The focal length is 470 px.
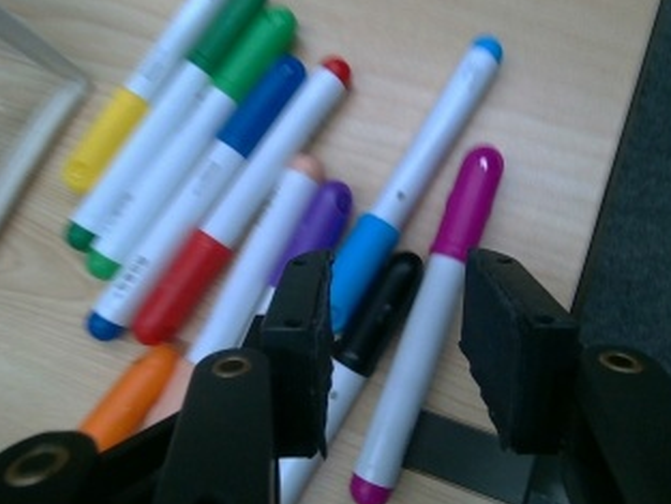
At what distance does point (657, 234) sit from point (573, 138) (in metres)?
0.78

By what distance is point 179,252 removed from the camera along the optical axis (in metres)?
0.19

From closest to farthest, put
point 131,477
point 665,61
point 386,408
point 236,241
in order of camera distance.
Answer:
point 131,477 < point 386,408 < point 236,241 < point 665,61

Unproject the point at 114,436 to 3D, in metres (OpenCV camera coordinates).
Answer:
(-0.079, 0.066, 0.170)

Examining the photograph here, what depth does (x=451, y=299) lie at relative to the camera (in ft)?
0.55

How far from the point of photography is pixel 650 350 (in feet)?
2.49

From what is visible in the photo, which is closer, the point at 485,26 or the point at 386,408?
the point at 386,408

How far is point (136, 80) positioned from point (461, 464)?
0.20 m

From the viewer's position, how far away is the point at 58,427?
0.615 ft

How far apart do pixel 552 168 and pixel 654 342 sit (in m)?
0.76

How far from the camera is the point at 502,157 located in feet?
0.57

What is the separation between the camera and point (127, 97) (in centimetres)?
19.9

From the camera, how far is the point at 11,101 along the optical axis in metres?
0.22

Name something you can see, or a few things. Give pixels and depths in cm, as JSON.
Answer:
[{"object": "black-capped marker", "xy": [384, 307], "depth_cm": 16.8}, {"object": "magenta marker", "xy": [464, 198], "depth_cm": 17.0}]

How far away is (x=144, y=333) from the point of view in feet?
0.58

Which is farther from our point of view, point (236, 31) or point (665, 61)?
point (665, 61)

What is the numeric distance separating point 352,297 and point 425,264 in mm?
33

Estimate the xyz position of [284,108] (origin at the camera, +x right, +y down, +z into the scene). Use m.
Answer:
(-0.021, -0.059, 0.193)
